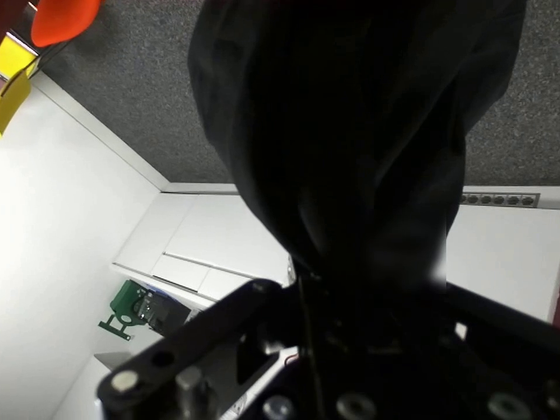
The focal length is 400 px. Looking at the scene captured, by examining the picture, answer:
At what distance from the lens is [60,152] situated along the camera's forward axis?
282.0 centimetres

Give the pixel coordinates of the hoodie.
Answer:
(346,128)

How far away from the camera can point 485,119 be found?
1458 mm

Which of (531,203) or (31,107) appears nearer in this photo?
(531,203)

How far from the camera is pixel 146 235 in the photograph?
3.080 metres

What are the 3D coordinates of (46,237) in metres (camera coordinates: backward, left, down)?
(-2.784, 1.701, 0.198)

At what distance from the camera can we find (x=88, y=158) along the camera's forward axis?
296.9 cm

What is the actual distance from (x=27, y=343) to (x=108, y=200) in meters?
1.190

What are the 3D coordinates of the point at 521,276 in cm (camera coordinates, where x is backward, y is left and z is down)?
(-141.7, -80.6, 22.5)

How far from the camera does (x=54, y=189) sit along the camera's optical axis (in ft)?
9.188

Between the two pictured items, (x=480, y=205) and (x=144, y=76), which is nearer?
(x=480, y=205)

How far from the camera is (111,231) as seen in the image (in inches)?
123.61

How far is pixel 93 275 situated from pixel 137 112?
1357mm

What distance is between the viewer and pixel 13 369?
8.750 ft

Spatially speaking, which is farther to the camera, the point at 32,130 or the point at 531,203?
the point at 32,130

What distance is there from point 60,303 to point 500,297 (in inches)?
111.31

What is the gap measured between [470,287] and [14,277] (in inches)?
109.66

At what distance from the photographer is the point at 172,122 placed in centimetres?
249.9
